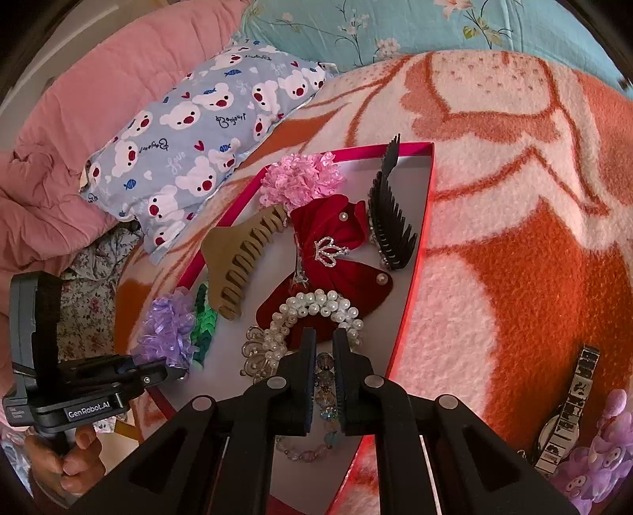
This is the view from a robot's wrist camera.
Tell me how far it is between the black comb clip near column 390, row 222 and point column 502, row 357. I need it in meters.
About 0.110m

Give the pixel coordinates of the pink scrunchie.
column 301, row 178

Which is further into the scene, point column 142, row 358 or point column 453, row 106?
Point column 453, row 106

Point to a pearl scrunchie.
column 317, row 309

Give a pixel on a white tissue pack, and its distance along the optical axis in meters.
Not in this picture

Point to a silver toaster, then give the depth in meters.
Not in view

